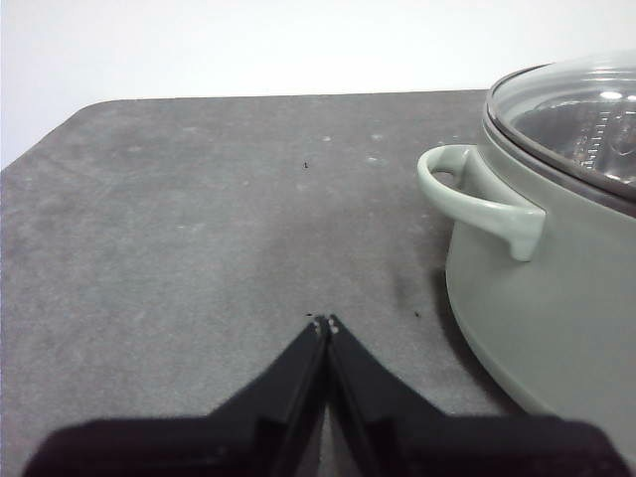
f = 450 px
Who is nearer to the camera, pixel (363, 328) or pixel (131, 147)? Reply in plain English. Pixel (363, 328), by the look of it.
Is the gap between the camera and pixel (210, 134) smaller than 10 in? No.
Verify: pixel (561, 243) has smaller depth from the camera than pixel (226, 240). Yes.
Is the camera more than 12 in away from pixel (576, 210)? No.
Length of the straight line joining pixel (210, 134) and pixel (172, 347)? Reply in plain English. About 15.1 in.
Work out how far pixel (576, 210) is from pixel (363, 328). Reply in plain English. Estimated: 6.4 in.
Kindly provide the distance between pixel (561, 243) and pixel (226, 240). Reply in plain English. Around 10.9 in, point to point.
